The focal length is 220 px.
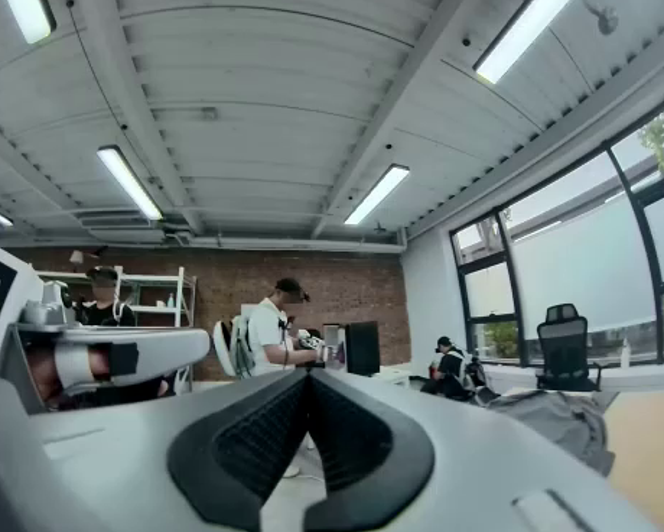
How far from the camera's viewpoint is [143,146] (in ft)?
4.170

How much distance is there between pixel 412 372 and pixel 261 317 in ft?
11.397

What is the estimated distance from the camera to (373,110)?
5.004ft

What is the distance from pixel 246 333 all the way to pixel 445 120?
240.0 centimetres

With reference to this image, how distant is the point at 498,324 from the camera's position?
2643 millimetres

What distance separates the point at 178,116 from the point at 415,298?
4221 millimetres

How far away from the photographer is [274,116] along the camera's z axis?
4.864 feet

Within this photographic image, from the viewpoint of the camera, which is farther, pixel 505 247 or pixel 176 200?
pixel 505 247

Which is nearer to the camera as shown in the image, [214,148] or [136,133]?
[136,133]

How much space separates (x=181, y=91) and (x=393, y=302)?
416.3 centimetres

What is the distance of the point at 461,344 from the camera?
9.871ft

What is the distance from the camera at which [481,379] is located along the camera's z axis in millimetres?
2140

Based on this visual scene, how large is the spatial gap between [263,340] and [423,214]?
10.626 ft

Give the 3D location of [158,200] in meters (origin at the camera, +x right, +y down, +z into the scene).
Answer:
(-2.200, -0.842, 2.213)

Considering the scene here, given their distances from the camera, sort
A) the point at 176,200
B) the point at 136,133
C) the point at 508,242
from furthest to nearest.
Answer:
the point at 508,242 > the point at 176,200 > the point at 136,133

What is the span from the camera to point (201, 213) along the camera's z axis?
9.080 ft

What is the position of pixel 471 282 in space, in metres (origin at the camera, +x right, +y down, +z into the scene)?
(2.159, 0.259, 3.105)

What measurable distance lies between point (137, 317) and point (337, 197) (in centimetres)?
348.6

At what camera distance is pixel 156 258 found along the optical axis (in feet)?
9.545

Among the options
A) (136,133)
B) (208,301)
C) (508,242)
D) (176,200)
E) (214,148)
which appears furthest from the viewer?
(208,301)

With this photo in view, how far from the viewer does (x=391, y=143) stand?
191.9cm

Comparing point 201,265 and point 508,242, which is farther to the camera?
point 201,265

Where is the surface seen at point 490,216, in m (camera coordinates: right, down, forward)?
(2.271, -0.699, 2.746)
